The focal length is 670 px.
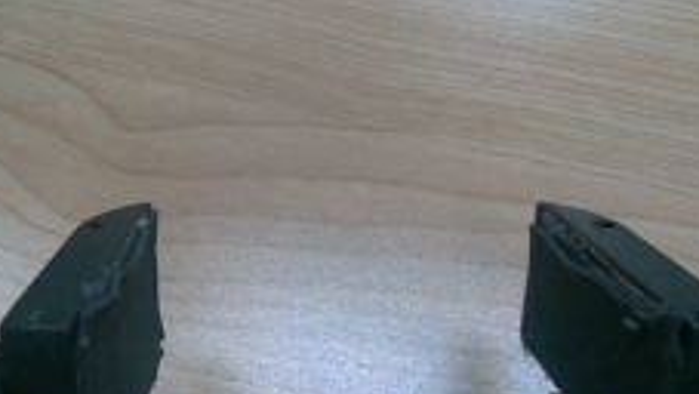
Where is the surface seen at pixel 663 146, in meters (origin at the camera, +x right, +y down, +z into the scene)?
(0.069, -0.011, 0.156)

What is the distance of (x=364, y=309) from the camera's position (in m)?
0.134

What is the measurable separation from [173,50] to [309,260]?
6.6 cm

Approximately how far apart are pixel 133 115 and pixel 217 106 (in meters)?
0.020

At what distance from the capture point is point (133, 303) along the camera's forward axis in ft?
0.262

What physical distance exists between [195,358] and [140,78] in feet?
0.235

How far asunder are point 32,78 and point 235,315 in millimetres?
81

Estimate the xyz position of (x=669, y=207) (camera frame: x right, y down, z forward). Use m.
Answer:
(0.067, 0.002, 0.148)

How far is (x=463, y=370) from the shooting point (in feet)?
0.424

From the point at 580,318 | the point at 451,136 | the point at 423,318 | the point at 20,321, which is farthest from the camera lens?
the point at 451,136

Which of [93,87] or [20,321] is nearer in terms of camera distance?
[20,321]

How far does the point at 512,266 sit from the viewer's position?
0.140m

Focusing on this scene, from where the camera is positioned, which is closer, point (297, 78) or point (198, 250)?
point (198, 250)

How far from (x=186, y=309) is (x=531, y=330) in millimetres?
67

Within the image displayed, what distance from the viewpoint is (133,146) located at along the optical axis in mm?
150

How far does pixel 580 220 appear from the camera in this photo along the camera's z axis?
94mm

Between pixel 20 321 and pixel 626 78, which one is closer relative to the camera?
pixel 20 321

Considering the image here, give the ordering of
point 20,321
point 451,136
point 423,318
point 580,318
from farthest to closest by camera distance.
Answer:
point 451,136 → point 423,318 → point 580,318 → point 20,321

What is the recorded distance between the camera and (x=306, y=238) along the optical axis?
0.141 m

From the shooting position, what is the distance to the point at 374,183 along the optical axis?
0.148 metres

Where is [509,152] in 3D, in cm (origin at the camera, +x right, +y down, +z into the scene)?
(3.5, -1.0, 15.3)

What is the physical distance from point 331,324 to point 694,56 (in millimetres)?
110

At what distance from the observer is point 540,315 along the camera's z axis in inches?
3.81
